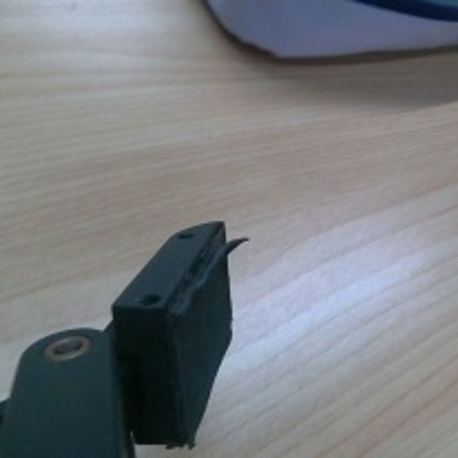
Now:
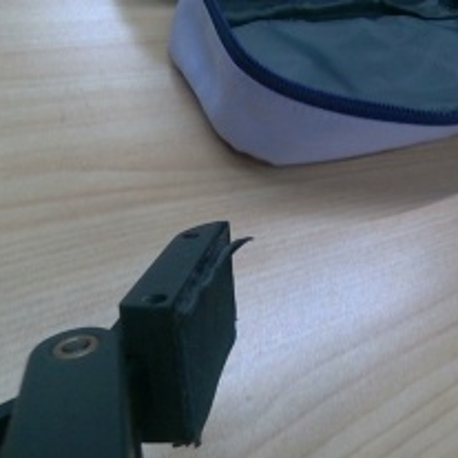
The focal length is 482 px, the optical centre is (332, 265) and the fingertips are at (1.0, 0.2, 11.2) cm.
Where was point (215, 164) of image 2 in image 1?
[220, 57]
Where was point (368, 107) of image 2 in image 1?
out of view
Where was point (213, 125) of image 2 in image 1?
[218, 18]
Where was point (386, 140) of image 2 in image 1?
[388, 36]
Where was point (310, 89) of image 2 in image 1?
out of view
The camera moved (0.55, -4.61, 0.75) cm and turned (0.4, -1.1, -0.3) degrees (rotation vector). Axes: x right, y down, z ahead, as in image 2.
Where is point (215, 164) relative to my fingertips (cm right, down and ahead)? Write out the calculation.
Same point in image 1: (220, 57)
Lens distortion: small
Corrected for the turn = (220, 57) rotated by (-0.4, 1.1, 0.3) degrees = (231, 61)
Parallax in y = 61 - 164 = -103 px
Pixels from centre = 61 - 265 = -204 px
Depth = (focal length * move down - pixels from centre * move ahead) / parallax = (482 * (-4.61) - (-204) * 0.75) / (-103) = (-2222.02 - (-153)) / (-103) = -2069.02 / (-103) = 20.1 cm
Right of the camera = (x - centre x) * depth / focal length = (215 - 332) * 20.1 / 482 = -4.9 cm
Down from the camera = (y - centre y) * depth / focal length = (164 - 265) * 20.1 / 482 = -4.2 cm
From the fingertips = (right, down, depth) - fingertips = (-4.9, -4.2, 20.1) - (1.0, 0.2, 11.2) = (-5.9, -4.4, 8.9) cm
Is that point where the fingertips would close? no
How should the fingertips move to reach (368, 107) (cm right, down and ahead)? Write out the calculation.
Same point in image 1: out of view, so can't triangulate
Depth by eye: about 17.9 cm
Right of the camera = (x - centre x) * depth / focal length = (368 - 332) * 17.9 / 482 = 1.3 cm
Down from the camera = (y - centre y) * depth / focal length = (107 - 265) * 17.9 / 482 = -5.9 cm
From the fingertips = (right, down, depth) - fingertips = (1.3, -5.9, 17.9) - (1.0, 0.2, 11.2) = (0.3, -6.1, 6.7) cm
Is that point where the fingertips would close? no
